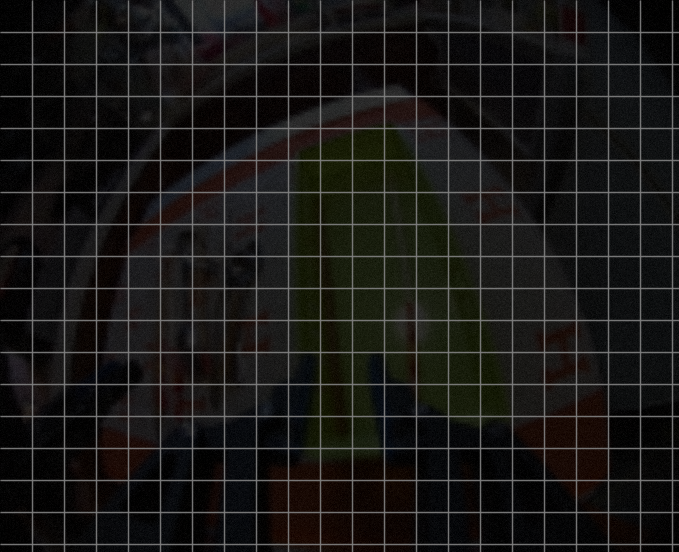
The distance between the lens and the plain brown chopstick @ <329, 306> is 214 mm.
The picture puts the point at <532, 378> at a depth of 141 mm.
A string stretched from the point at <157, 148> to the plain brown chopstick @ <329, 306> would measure 950 mm.
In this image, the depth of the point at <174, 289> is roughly 307 mm.
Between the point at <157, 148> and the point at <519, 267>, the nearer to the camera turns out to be the point at <519, 267>.
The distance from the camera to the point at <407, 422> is 76 mm.
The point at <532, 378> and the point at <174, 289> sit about 408 mm from each other.
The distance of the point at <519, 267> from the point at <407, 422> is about 175 mm.
